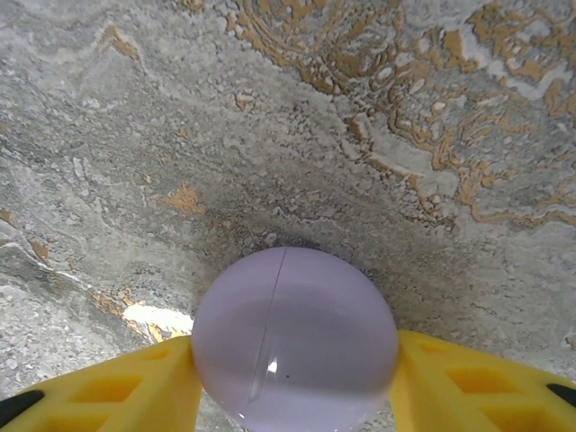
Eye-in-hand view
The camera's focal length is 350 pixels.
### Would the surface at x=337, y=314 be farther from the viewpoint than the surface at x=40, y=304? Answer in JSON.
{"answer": false}

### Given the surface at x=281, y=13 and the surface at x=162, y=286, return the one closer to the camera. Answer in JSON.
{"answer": "surface at x=281, y=13"}

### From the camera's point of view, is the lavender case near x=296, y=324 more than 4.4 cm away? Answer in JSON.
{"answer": true}

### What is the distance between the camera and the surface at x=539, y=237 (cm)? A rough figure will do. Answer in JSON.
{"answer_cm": 8}

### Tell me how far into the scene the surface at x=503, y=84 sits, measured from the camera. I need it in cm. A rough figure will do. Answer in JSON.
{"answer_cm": 7}

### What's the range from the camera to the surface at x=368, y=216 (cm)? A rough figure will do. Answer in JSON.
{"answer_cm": 9}

